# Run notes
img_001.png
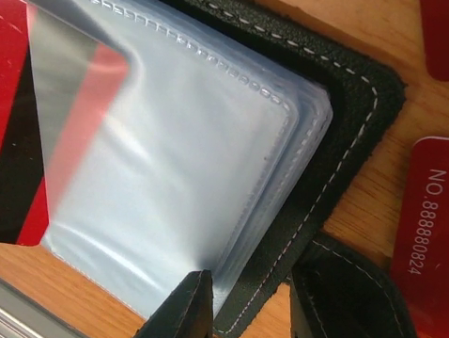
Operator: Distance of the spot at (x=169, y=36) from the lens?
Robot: 2.5 inches
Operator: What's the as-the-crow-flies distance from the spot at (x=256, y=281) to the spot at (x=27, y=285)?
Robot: 5.5 inches
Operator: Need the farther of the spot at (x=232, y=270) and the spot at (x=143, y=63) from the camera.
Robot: the spot at (x=232, y=270)
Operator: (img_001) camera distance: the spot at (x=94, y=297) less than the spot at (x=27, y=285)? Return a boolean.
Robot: true
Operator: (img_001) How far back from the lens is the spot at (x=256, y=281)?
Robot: 3.8 inches
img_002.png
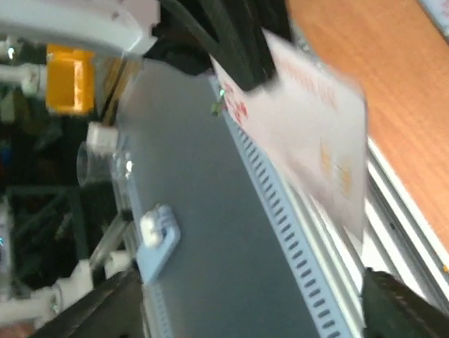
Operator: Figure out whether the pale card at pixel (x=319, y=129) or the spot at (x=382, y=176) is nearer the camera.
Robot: the pale card at pixel (x=319, y=129)
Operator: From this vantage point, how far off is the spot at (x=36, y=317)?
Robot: 35.3 inches
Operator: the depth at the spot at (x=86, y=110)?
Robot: 34.4 inches
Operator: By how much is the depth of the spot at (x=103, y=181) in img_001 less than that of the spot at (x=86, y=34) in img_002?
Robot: 10.6 inches
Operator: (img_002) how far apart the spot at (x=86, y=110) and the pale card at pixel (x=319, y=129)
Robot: 34.2 inches
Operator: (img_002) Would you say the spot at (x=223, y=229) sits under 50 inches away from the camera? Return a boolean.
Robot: true
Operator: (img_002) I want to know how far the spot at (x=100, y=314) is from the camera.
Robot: 3.1 inches
